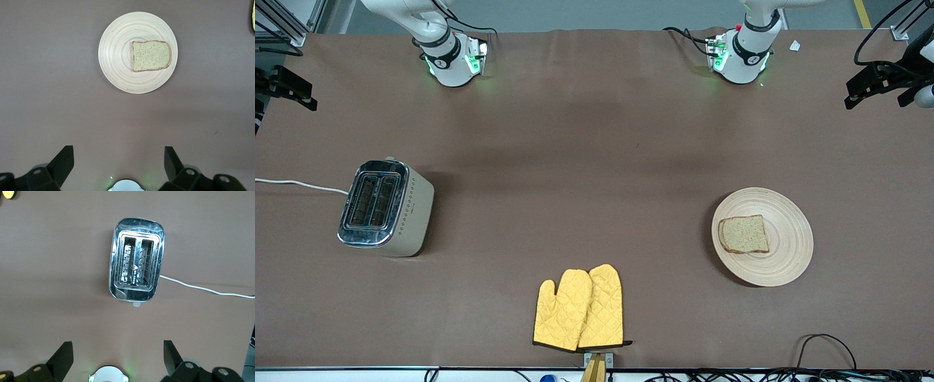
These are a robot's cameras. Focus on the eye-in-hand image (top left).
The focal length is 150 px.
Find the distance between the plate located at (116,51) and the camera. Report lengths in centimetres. 61.5 centimetres
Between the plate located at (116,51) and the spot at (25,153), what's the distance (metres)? 0.645 metres
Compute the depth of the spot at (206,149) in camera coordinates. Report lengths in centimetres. 68.5 centimetres
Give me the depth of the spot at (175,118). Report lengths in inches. 26.2 inches
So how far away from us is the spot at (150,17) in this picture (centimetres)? 56.5 centimetres
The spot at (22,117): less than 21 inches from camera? No
